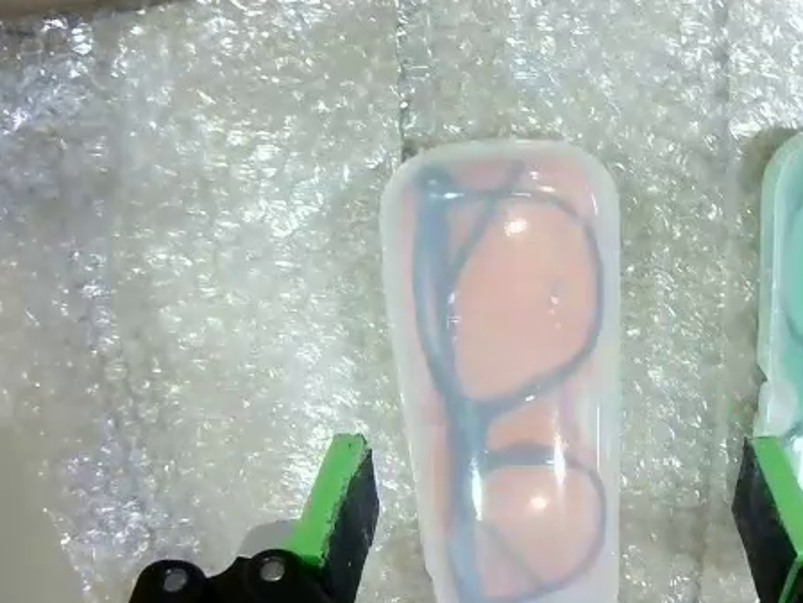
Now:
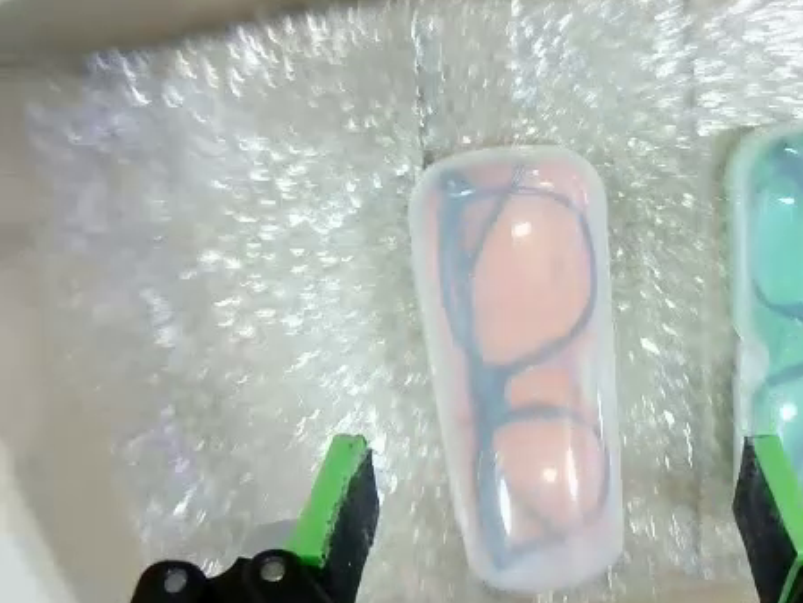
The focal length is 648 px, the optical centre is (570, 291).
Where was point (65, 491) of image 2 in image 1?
out of view
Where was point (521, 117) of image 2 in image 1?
[520, 104]
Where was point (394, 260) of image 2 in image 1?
[364, 267]
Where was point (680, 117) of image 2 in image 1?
[709, 113]
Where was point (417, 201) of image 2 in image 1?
[392, 199]
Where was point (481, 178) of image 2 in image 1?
[470, 176]
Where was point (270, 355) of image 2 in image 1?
[223, 369]
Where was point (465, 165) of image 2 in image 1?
[451, 160]
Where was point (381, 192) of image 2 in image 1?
[351, 186]
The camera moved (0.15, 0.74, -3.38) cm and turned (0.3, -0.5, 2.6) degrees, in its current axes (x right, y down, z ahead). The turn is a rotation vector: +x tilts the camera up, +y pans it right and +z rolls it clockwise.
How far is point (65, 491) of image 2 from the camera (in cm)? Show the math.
Same point in image 1: out of view, so can't triangulate
Estimated depth: about 15.6 cm
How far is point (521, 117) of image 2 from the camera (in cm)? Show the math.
Same point in image 1: (520, 104)
Lens distortion: small
With the camera's turn undone = (520, 104) rotated by (-0.3, 0.5, -2.6) degrees = (517, 110)
Shift in y = 110 - 117 = -7 px, too small to triangulate
Estimated depth: about 20.6 cm
